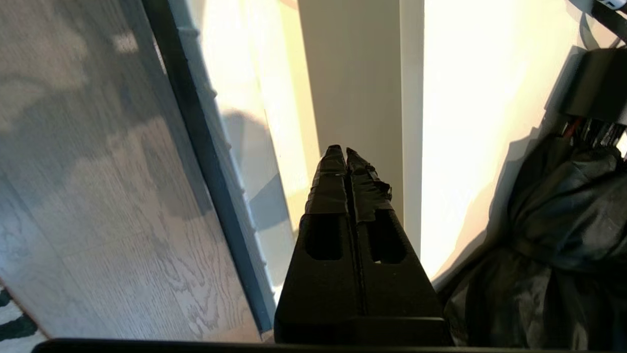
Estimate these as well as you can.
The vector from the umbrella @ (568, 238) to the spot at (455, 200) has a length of 2.5 inches.
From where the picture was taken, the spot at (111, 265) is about 21.8 inches away.
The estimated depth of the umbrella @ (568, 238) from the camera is 7.0 inches.
